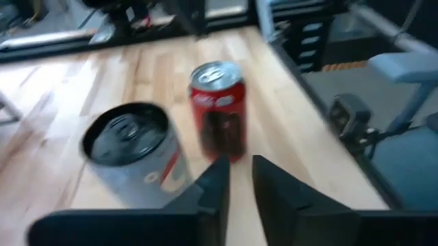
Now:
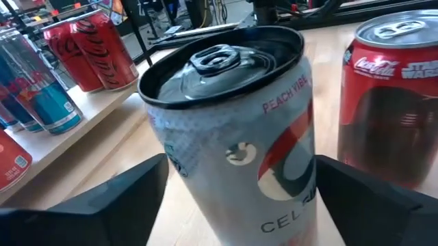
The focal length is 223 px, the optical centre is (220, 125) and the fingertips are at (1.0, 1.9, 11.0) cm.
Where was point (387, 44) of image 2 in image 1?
[206, 89]
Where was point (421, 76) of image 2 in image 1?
[225, 104]
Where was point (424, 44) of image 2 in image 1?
[222, 89]
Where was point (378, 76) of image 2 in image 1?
[206, 106]
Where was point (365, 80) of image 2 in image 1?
[201, 108]
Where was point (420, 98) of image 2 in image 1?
[228, 114]
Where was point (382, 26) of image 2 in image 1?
[203, 74]
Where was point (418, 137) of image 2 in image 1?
[234, 132]
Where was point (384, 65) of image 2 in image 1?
[207, 100]
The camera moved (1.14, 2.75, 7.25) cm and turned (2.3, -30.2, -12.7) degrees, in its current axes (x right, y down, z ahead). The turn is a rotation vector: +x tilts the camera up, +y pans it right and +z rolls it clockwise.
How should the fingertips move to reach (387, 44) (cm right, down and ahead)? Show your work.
In image 1: (206, 89)
Lens distortion: small
Without the rotation = (206, 89) rotated by (-2.3, 30.2, 12.7) degrees = (339, 106)
Shift in y = 106 - 44 = 62 px
Pixels from centre = 106 - 125 = -19 px
Depth = (focal length · move down - pixels from centre · move ahead) / shift = (223 · 2.75 - (-19) · 7.25) / 62 = (613.25 - (-137.75)) / 62 = 751 / 62 = 12.1 cm
Right of the camera = (x - centre x) · depth / focal length = (387 - 220) · 12.1 / 223 = 9.1 cm
Down from the camera = (y - centre y) · depth / focal length = (44 - 125) · 12.1 / 223 = -4.4 cm
From the fingertips = (right, down, depth) - fingertips = (9.1, -4.4, 12.1) - (1.0, 1.9, 11.0) = (8.1, -6.3, 1.1) cm
Between the fingers? no
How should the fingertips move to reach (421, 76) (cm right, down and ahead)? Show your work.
In image 1: (225, 104)
Lens distortion: too large to triangulate
Depth by eye ≈ 11.5 cm
Right of the camera ≈ 10.5 cm
Down from the camera ≈ -2.6 cm
From the fingertips = (right, down, depth) - fingertips = (10.5, -2.6, 11.5) - (1.0, 1.9, 11.0) = (9.5, -4.5, 0.5) cm
Between the fingers? no
